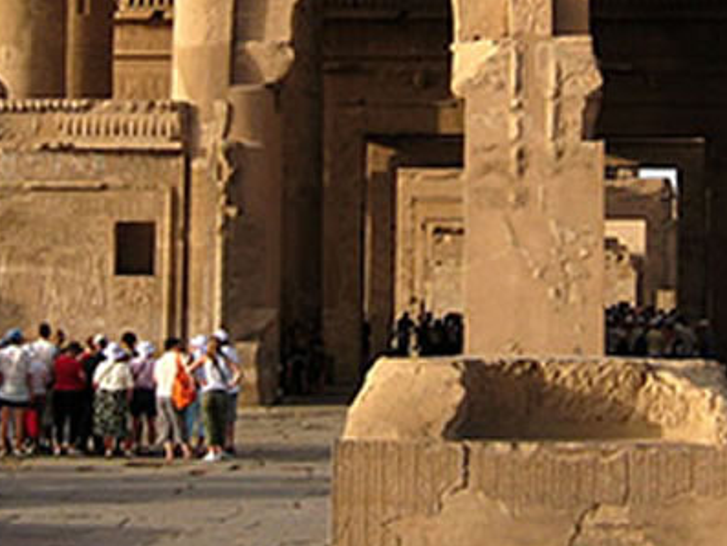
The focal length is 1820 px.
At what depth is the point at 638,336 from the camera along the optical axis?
23066 mm

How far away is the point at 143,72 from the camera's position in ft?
86.8

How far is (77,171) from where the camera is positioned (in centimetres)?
1920

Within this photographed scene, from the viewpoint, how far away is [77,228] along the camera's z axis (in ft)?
62.9

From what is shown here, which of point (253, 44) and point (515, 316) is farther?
point (253, 44)

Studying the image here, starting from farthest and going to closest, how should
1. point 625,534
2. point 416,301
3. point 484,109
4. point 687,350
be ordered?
point 416,301
point 687,350
point 484,109
point 625,534

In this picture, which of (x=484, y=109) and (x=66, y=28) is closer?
(x=484, y=109)

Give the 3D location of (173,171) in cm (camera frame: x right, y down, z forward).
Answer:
(-199, -107, 1922)

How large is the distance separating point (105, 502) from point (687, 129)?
16080 millimetres

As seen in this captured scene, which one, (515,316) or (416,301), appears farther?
(416,301)

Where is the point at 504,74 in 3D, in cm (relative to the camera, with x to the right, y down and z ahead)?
(93, -131, 1197)

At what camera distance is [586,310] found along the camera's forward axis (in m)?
12.0

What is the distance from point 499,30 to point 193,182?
23.3 feet

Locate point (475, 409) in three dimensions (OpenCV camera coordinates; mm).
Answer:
(465, 563, 7613)

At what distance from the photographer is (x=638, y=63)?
25.2 metres

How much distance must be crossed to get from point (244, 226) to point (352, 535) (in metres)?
12.7

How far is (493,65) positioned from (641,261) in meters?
29.6

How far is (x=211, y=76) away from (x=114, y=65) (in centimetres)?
690

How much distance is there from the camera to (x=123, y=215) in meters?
19.2

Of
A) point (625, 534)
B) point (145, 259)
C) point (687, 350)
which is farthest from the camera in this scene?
point (687, 350)

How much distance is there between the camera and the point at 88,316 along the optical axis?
19.1m

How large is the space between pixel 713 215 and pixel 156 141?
30.5 ft

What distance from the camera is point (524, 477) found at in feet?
21.4
